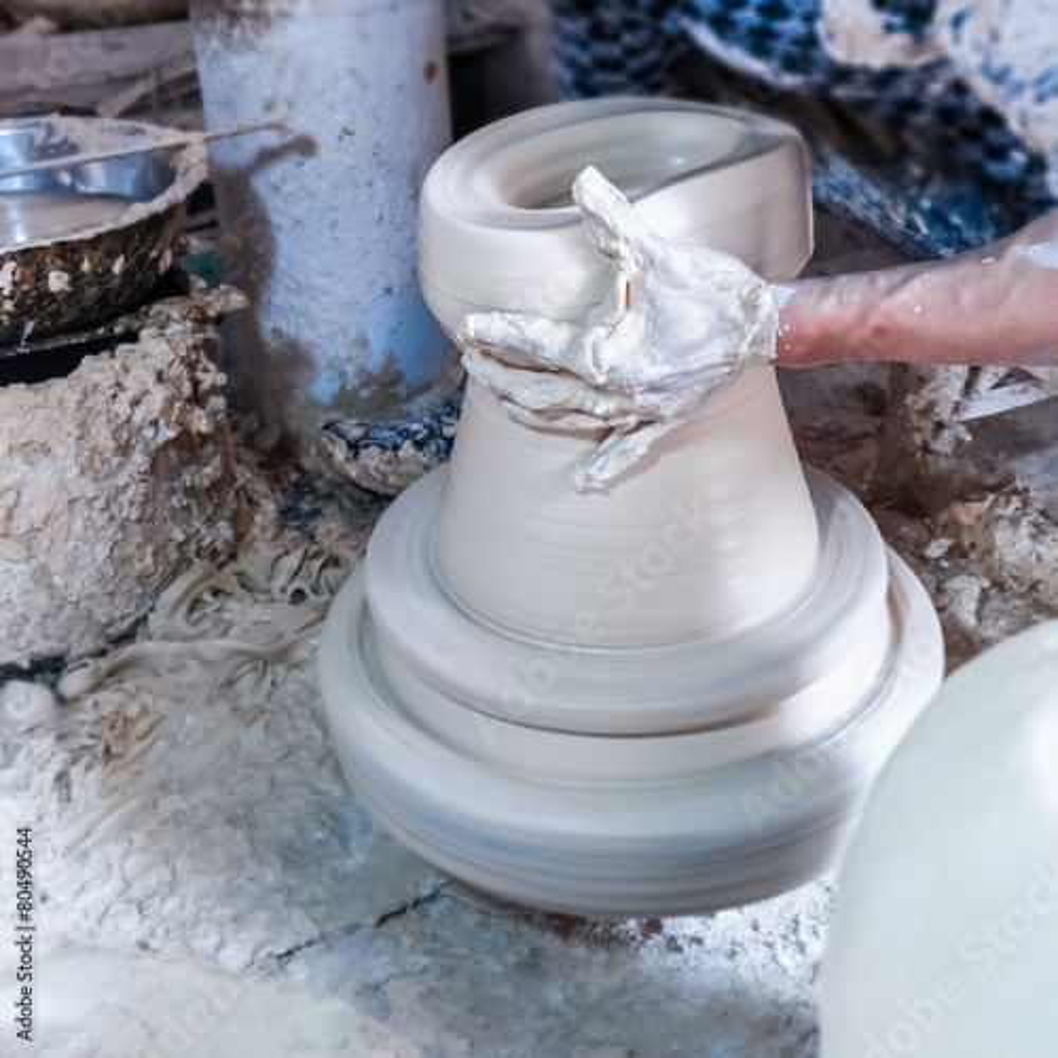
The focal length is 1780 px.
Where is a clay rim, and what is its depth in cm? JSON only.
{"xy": [572, 117], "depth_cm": 103.5}
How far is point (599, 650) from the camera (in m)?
0.964
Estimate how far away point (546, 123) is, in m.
1.034
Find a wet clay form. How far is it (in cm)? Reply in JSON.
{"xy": [627, 595], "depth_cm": 95.1}
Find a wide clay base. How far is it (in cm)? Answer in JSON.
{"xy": [629, 781], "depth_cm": 94.4}
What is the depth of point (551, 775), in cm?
95.3
